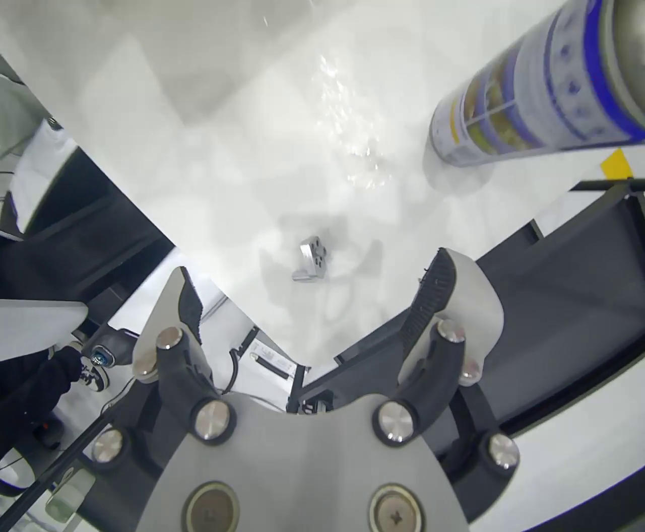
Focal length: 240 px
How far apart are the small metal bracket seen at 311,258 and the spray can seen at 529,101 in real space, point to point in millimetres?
roughly 178 millimeters

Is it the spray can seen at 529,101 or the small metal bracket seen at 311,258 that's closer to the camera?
the spray can

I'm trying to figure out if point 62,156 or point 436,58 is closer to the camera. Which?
point 436,58

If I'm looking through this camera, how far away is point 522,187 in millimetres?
roughly 210 millimeters

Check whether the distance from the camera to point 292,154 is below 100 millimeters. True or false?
false

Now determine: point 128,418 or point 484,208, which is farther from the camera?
point 484,208

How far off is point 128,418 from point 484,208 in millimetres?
roughly 280 millimeters

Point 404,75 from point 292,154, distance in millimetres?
roughly 119 millimeters

